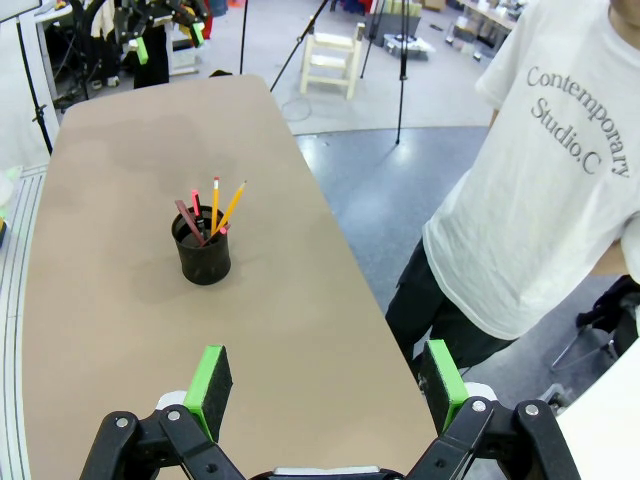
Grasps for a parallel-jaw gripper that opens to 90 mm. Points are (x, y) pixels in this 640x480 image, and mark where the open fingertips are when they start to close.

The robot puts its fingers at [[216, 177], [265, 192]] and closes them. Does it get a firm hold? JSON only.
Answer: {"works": false, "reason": "slips"}

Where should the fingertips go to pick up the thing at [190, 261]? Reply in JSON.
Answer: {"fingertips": [[200, 207], [242, 220]]}

